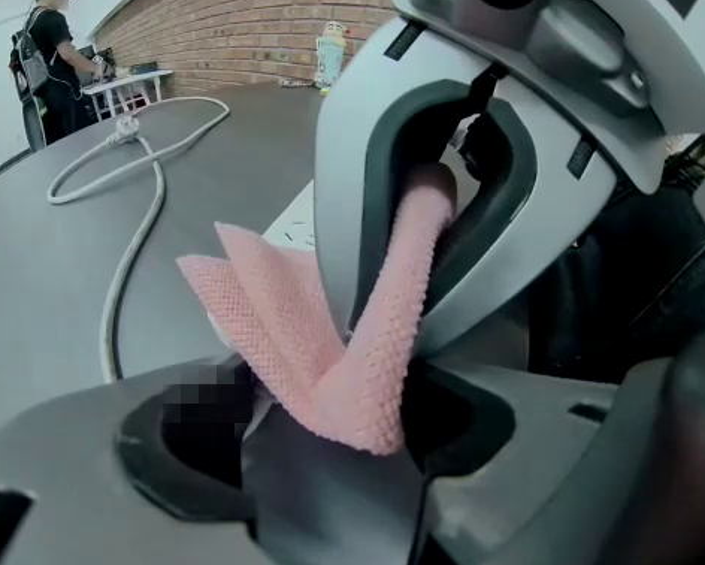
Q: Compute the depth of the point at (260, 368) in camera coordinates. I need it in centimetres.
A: The point at (260, 368) sits about 9 cm away.
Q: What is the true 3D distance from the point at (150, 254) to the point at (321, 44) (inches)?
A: It comes to 31 in.
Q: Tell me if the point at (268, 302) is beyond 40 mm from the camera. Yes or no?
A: yes
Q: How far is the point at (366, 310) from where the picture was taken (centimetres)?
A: Its depth is about 8 cm.
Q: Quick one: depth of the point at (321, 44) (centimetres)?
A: It's roughly 46 cm from the lens.
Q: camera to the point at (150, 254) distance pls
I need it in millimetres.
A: 125 mm, roughly.
